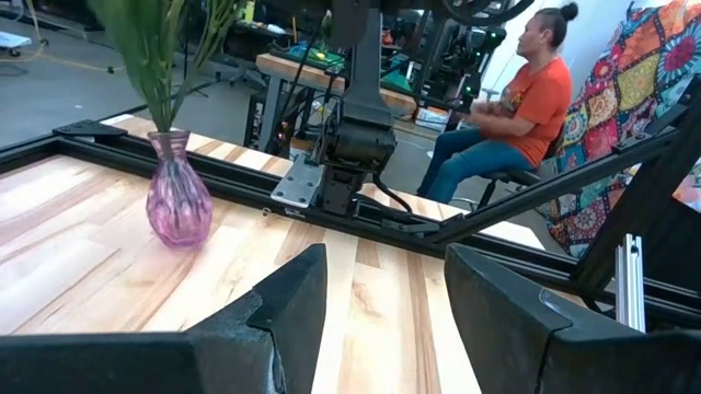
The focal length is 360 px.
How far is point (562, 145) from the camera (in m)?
3.150
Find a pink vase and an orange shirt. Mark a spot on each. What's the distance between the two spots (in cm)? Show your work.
Pink vase: pixel (179, 201), depth: about 32.2 cm
Orange shirt: pixel (539, 92), depth: about 172.9 cm
Gap in the image plane: about 119.3 cm
Depth gap = 172.9 - 32.2 = 140.7 cm
Total distance = sqrt(gap in the image plane^2 + depth gap^2) = sqrt(119.3^2 + 140.7^2) = 184.5 cm
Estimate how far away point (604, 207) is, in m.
2.386
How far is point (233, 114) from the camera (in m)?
3.279
